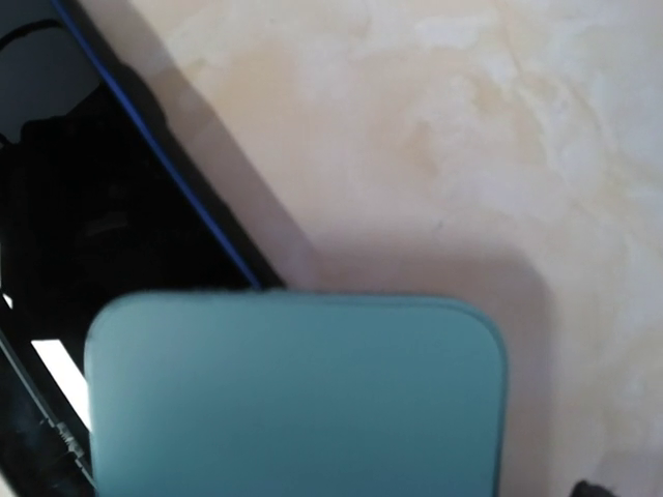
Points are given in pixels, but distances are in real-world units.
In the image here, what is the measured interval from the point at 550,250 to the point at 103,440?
3.64 inches

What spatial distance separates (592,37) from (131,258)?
109 mm

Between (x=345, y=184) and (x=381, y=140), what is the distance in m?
0.01

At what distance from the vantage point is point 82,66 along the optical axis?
0.10 meters

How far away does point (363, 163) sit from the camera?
0.11 m

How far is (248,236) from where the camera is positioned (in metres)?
0.10

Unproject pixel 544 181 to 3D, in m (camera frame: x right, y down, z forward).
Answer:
(0.045, -0.014, 0.105)

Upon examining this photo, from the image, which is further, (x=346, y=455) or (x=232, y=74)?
(x=232, y=74)

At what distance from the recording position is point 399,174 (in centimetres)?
10.8

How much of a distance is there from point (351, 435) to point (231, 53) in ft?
0.27

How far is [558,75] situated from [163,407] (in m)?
0.10

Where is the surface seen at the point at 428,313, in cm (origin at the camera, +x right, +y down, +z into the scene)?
(1.6, 1.0, 8.3)

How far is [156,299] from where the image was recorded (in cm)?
8.4

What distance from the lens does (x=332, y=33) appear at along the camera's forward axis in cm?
11.1

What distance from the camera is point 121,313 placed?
0.08 m

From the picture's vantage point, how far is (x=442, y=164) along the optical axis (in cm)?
10.7

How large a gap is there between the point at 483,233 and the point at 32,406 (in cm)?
10.1

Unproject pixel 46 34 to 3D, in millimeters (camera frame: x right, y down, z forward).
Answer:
(-63, -48, 106)

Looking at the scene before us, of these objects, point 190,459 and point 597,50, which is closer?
point 190,459

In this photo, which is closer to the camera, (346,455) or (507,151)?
(346,455)

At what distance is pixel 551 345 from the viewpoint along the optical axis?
10.3cm
